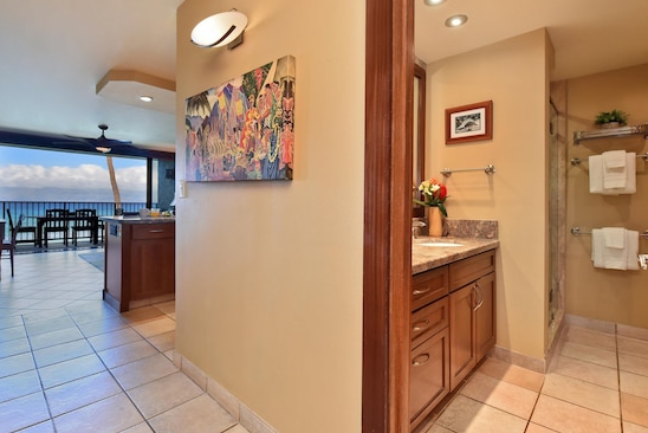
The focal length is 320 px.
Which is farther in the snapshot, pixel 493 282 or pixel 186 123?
pixel 493 282

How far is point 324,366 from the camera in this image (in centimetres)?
124

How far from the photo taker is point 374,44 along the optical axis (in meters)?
1.02

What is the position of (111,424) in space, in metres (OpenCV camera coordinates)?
(-1.04, 1.01, 1.54)

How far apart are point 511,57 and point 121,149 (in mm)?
7904

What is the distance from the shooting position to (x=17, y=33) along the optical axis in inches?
89.6

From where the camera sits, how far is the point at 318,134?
1215 mm

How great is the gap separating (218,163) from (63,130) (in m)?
6.33

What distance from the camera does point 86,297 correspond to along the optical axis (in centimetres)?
354

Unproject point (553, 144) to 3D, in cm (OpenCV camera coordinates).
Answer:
(209, -66, 301)

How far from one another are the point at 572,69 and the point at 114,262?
186 inches

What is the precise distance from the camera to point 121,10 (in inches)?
79.5

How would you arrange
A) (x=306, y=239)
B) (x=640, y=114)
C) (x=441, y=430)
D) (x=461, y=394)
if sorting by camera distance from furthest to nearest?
(x=640, y=114) → (x=461, y=394) → (x=441, y=430) → (x=306, y=239)

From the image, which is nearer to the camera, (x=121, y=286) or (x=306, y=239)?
(x=306, y=239)

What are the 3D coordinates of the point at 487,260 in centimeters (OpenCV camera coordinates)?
(111, 30, 226)

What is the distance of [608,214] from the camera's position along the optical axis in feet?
9.78

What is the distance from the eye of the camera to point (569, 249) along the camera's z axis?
10.4ft

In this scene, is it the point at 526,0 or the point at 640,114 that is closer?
the point at 526,0

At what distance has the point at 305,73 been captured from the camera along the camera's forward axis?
49.1 inches

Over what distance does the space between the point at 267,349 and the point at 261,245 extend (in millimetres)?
473

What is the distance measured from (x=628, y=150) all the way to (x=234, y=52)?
3356 millimetres

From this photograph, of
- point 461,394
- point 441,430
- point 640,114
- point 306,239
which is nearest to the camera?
point 306,239

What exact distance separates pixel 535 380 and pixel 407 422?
1526mm
